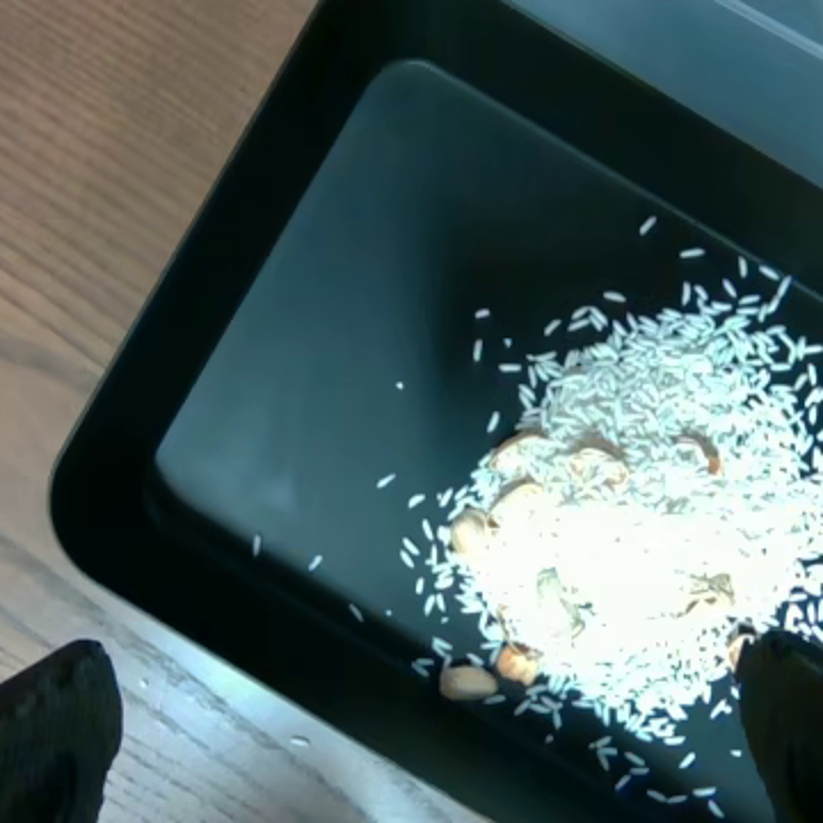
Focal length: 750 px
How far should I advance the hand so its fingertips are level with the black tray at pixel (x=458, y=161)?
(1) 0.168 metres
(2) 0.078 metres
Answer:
(1)
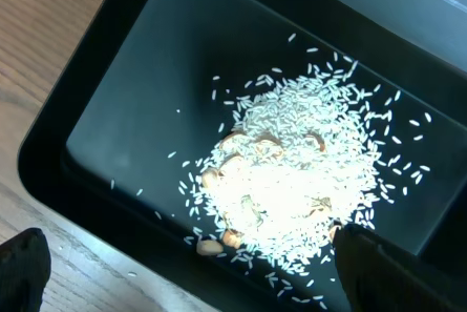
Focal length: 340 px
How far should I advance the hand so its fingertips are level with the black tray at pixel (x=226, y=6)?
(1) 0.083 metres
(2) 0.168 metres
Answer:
(2)
